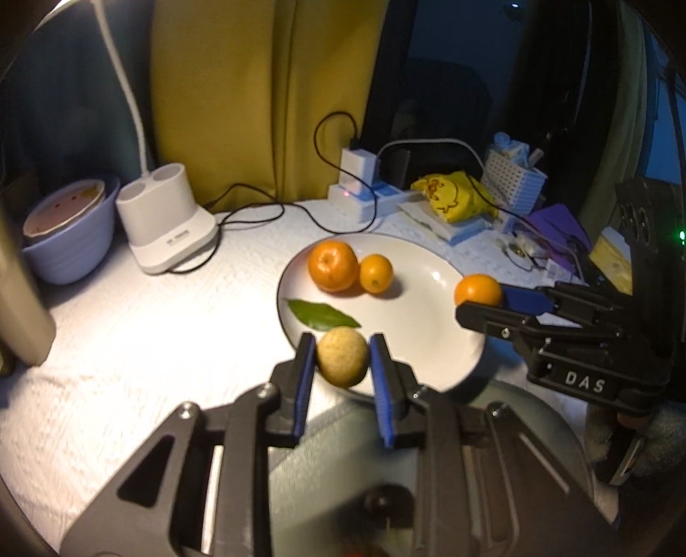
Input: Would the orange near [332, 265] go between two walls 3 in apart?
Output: yep
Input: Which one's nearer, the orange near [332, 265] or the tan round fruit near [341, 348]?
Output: the tan round fruit
